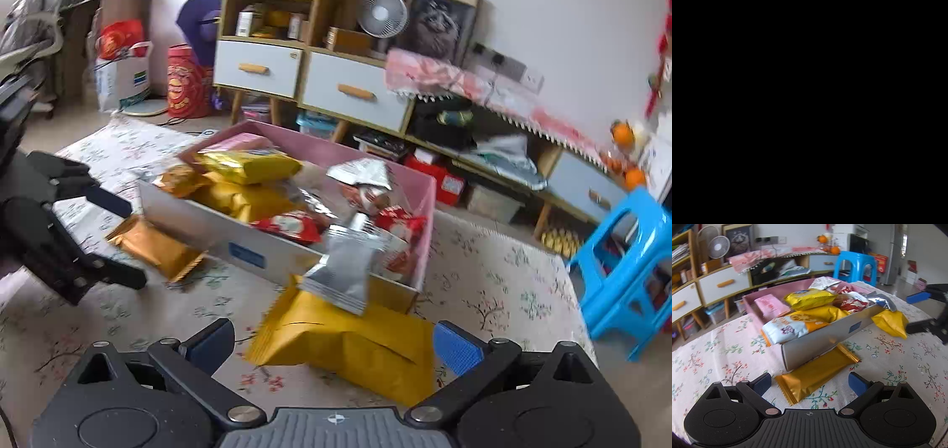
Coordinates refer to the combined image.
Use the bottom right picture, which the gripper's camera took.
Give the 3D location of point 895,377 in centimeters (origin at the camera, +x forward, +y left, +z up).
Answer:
(14.5, -11.8, -4.7)

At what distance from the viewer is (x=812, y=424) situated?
0.05 metres

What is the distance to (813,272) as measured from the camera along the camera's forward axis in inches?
42.28

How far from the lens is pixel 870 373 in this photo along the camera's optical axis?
15.5cm

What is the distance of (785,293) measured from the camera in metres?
0.30

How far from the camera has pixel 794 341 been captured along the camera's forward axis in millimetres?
130

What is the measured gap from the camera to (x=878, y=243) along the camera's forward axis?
4.302 ft

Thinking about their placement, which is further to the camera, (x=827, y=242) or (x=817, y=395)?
(x=827, y=242)

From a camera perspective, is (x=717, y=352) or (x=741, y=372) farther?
(x=717, y=352)

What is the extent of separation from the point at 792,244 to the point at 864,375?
4.565ft

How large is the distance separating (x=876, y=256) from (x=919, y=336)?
1.83 meters

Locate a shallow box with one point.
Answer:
(823, 336)

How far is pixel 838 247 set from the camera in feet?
3.73

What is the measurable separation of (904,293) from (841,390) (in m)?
2.38

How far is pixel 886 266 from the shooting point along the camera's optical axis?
144.1 centimetres

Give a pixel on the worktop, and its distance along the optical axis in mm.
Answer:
(715, 358), 170 mm

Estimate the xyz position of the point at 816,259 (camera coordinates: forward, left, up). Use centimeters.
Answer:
(100.9, -5.4, 77.0)

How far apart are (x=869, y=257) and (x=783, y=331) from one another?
1.19 metres

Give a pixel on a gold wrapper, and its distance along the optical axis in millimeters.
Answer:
(815, 375), 148 millimeters

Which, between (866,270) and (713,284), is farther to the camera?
(866,270)
